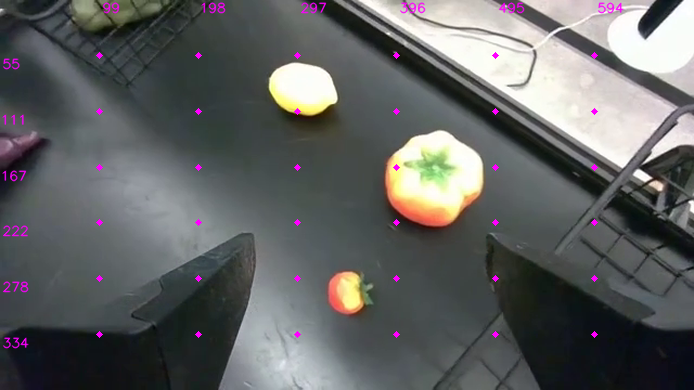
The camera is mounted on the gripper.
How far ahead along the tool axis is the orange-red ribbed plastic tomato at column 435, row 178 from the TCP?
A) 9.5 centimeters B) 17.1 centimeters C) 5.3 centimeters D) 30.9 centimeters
B)
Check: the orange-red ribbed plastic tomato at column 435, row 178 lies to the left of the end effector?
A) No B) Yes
A)
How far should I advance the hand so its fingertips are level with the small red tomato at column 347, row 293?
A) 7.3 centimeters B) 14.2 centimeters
B)
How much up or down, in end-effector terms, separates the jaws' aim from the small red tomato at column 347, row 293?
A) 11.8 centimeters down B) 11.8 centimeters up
A)
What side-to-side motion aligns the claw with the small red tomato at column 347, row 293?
1.0 centimeters left
